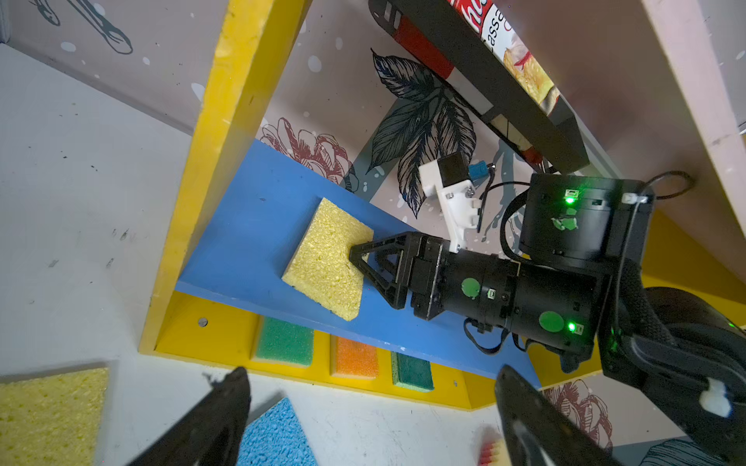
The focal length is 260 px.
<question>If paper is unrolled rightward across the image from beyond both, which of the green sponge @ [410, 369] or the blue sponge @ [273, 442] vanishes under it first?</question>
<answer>the blue sponge</answer>
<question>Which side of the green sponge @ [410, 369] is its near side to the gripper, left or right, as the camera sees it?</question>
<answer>left</answer>
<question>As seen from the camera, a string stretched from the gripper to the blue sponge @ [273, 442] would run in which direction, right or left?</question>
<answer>left</answer>
